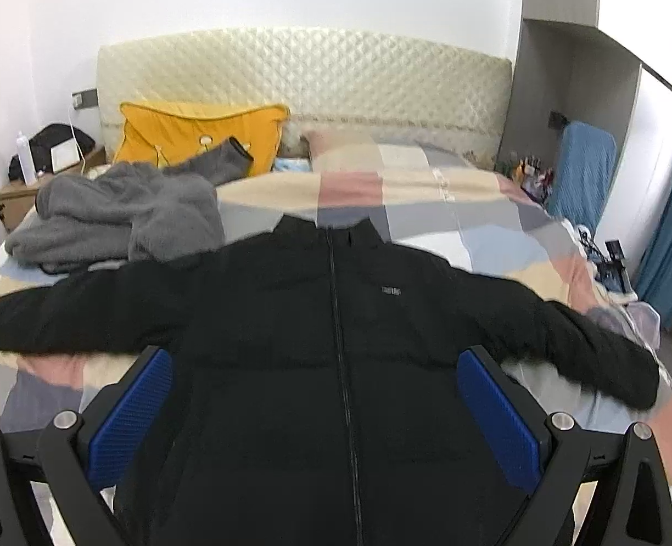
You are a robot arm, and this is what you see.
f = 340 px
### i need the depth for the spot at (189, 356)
44.6 centimetres

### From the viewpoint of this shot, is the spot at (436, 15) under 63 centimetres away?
no

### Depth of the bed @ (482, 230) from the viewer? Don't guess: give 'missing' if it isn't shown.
83.1 centimetres

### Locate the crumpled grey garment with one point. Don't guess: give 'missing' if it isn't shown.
(119, 224)

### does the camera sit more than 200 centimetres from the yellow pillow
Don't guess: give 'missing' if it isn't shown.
no

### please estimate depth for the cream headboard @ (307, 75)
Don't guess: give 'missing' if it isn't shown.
108.8 centimetres

